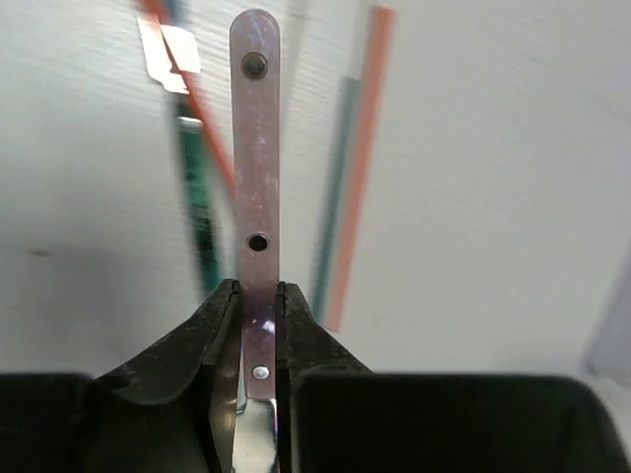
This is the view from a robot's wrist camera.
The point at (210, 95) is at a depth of 24.5 cm.
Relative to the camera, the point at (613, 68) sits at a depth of 35.1 cm.
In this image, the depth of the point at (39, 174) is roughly 22.1 cm.
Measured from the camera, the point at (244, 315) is 13.8 cm away.
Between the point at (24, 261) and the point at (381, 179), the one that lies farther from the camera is the point at (381, 179).
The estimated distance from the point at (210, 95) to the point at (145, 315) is 12.0 cm.
